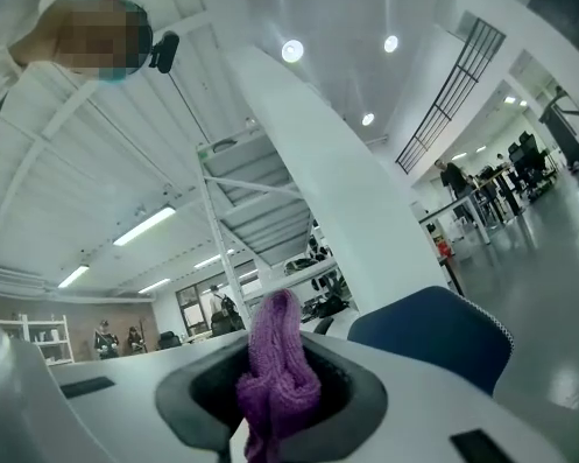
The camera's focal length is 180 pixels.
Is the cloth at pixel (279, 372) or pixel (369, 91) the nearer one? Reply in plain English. The cloth at pixel (279, 372), it seems.
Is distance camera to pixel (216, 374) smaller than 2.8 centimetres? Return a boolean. false
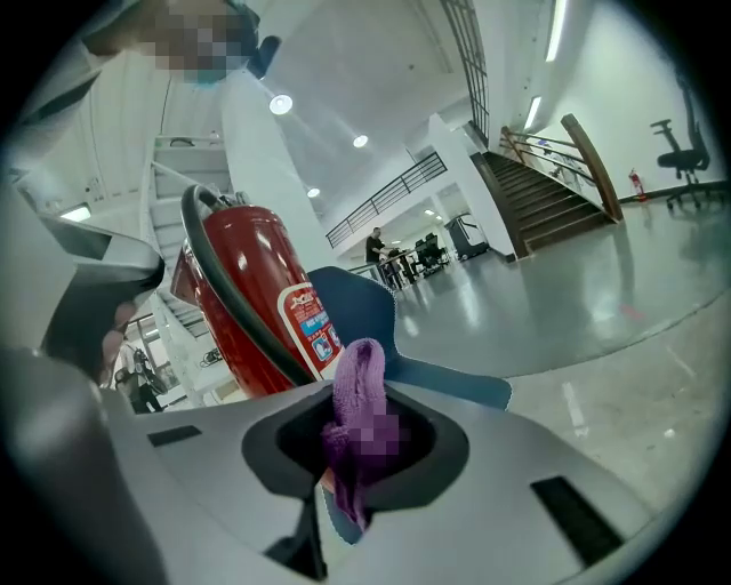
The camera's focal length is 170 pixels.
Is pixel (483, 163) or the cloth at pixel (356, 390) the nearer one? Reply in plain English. The cloth at pixel (356, 390), it seems.
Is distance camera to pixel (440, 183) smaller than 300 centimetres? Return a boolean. false
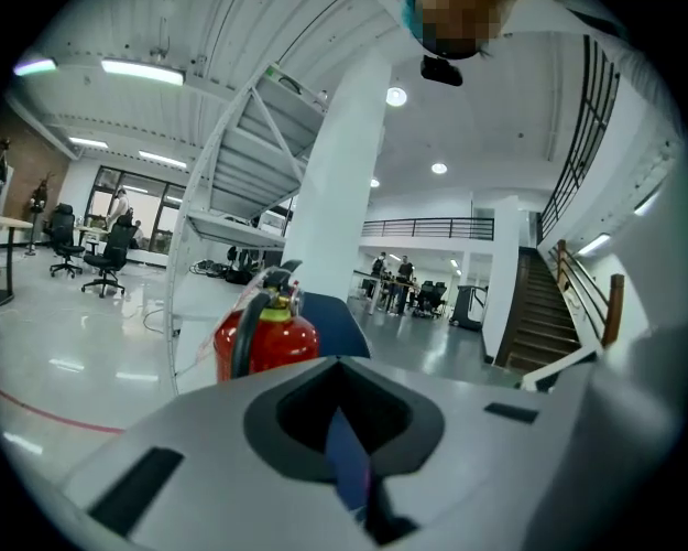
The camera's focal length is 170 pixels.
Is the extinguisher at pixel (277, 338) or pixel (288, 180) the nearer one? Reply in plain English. The extinguisher at pixel (277, 338), it seems.
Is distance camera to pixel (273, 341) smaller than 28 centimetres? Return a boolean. true
